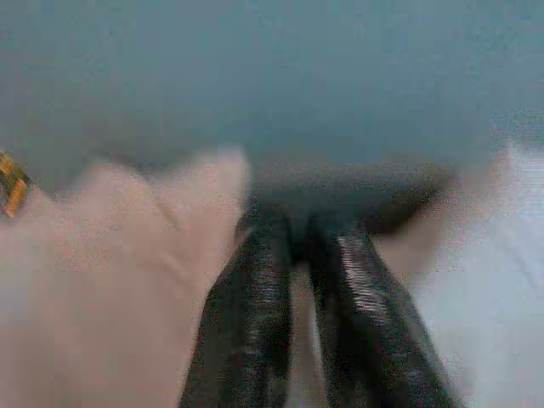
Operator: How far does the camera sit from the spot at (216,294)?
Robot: From the look of it, the spot at (216,294) is 0.064m from the camera.
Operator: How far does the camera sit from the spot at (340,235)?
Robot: From the look of it, the spot at (340,235) is 0.075m from the camera.
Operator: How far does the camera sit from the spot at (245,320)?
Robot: From the look of it, the spot at (245,320) is 0.057m from the camera.
